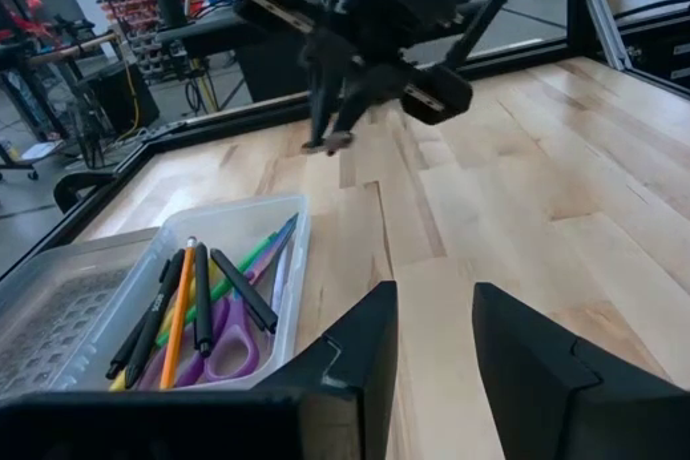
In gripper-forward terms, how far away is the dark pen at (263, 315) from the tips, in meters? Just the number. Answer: 0.158
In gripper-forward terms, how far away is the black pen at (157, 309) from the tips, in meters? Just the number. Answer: 0.180
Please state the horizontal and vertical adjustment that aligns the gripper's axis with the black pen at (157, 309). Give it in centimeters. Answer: left: 18.8, down: 11.2
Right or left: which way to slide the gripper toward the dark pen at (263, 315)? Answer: left
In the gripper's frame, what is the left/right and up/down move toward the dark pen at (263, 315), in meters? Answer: left: 0.101, down: 0.103
